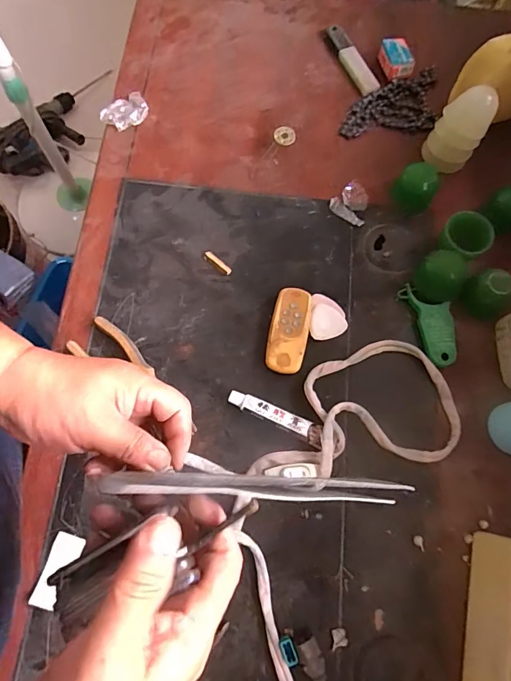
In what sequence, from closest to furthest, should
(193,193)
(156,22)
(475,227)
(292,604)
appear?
(292,604) → (475,227) → (193,193) → (156,22)

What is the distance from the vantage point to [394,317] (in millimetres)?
511

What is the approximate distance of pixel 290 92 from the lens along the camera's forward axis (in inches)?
22.98

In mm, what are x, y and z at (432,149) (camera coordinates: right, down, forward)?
(236, -254, 556)

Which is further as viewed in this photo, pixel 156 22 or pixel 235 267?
pixel 156 22

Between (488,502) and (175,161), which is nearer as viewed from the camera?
(488,502)

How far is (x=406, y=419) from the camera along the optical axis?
1.538ft

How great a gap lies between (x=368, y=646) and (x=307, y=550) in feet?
0.343

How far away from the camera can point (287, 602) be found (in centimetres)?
42.5

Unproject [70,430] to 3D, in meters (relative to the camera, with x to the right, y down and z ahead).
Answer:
(-0.116, 0.057, 0.262)

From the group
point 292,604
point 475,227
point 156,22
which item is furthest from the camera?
point 156,22

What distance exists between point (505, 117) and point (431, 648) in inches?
25.96

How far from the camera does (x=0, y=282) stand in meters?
0.282

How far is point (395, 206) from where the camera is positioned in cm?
54.4

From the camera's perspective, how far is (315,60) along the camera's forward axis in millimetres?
609

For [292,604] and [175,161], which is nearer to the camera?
[292,604]

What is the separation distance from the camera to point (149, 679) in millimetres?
191

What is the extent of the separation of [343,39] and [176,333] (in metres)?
0.503

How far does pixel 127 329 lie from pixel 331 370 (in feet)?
0.802

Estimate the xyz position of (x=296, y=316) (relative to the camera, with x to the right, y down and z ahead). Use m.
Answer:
(0.049, -0.028, 0.490)

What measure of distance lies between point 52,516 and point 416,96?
704 mm

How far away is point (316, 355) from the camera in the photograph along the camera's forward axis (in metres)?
0.489

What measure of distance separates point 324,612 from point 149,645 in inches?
11.22
